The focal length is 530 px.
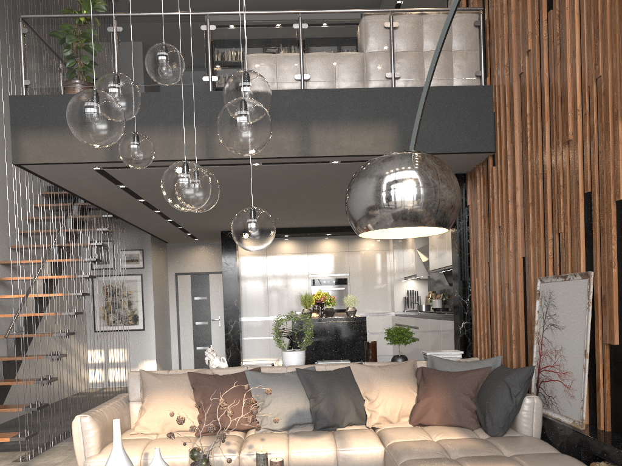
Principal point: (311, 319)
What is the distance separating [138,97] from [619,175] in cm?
264

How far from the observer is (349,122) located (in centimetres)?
478

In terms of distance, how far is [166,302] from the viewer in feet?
33.6

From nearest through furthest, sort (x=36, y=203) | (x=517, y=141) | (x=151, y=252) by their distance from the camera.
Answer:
(x=517, y=141) → (x=36, y=203) → (x=151, y=252)

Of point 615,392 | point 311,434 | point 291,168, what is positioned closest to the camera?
point 615,392

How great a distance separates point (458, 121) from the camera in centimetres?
482

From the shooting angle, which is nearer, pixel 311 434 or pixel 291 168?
pixel 311 434

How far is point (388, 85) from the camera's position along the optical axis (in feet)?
16.1

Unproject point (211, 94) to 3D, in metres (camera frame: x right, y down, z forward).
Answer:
(-0.88, -2.00, 4.73)

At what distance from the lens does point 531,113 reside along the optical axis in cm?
408

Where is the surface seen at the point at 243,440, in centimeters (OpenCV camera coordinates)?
(-49, 89, 391)

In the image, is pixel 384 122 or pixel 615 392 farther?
pixel 384 122

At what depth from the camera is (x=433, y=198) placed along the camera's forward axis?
4.43 ft

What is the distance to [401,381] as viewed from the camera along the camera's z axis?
4124 mm

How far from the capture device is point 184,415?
398cm

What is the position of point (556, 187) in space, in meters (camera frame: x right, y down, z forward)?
(1.75, -0.94, 3.79)

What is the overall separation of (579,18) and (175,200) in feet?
9.48

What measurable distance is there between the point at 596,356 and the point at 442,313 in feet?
10.7

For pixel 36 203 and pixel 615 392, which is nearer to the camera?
pixel 615 392

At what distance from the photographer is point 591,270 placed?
3398mm

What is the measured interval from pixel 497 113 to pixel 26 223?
6.15m

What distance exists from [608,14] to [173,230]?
7093mm

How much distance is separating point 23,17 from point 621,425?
574 cm
